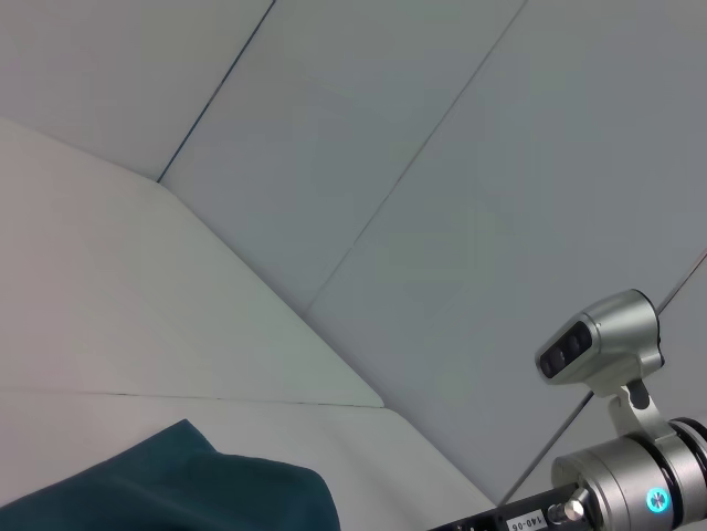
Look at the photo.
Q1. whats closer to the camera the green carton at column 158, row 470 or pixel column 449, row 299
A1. There isn't a green carton in this view.

Q2. At which pixel can you see the blue shirt, and how far away, in centimeters?
A2. column 167, row 487, 42.8 centimeters

